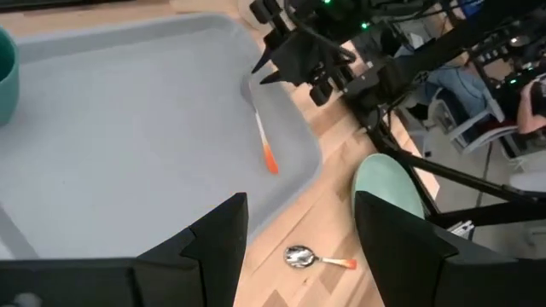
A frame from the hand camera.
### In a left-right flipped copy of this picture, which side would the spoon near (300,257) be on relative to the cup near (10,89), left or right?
Left

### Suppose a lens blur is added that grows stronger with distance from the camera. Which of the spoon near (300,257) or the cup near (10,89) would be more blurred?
The spoon

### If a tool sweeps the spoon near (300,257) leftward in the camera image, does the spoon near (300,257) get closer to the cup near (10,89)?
Yes

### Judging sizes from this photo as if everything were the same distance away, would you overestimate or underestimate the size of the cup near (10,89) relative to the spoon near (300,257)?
Overestimate

